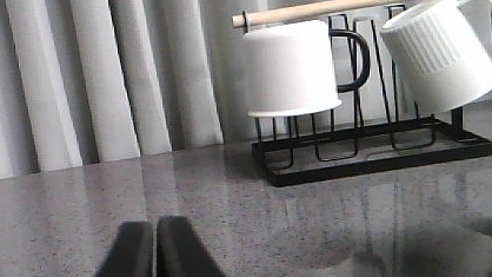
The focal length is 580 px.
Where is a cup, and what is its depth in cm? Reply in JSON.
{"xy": [446, 70], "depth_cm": 56.8}
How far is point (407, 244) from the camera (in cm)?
44.3
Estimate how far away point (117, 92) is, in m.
0.76
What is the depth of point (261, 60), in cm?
57.2
